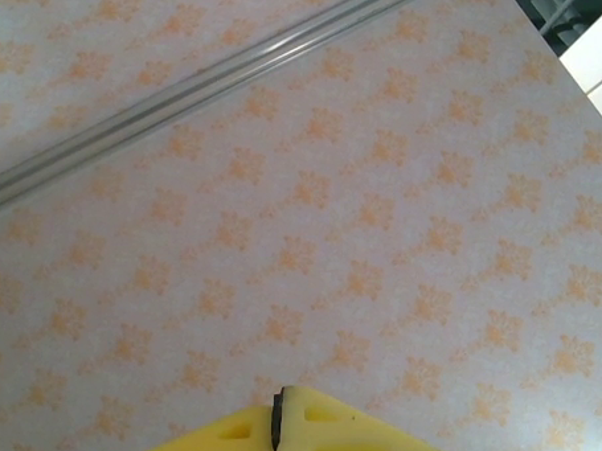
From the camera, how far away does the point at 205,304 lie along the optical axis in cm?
68.1

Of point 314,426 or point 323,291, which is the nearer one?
point 314,426

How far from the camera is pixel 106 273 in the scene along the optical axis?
2.236ft

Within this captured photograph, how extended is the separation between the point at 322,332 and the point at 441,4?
50.5 centimetres

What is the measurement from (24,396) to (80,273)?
171mm

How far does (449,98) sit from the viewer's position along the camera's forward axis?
746 mm

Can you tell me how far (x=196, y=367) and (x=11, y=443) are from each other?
0.830 feet

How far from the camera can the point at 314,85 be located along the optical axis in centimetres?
74.3

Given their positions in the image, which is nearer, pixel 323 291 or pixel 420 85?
pixel 323 291

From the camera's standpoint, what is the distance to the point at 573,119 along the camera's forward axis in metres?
0.742

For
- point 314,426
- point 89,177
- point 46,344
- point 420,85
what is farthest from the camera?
point 420,85

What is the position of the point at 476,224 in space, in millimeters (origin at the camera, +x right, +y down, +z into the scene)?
(236, -2, 713)

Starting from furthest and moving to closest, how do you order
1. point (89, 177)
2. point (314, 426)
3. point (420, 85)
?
point (420, 85) → point (89, 177) → point (314, 426)

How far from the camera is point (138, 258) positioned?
2.256 ft

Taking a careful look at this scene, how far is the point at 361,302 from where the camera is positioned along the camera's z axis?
0.690m

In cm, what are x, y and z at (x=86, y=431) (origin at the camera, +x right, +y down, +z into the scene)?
(-27.3, 26.3, 64.2)

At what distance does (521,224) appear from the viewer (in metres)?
0.714

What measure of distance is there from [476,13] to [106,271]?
2.108 feet

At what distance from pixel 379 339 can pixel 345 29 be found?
43.5 cm

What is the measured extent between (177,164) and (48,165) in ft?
0.564

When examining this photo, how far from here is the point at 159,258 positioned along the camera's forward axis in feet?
2.261

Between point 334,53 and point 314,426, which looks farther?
point 334,53

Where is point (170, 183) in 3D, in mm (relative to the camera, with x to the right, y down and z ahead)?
(-181, -58, 708)
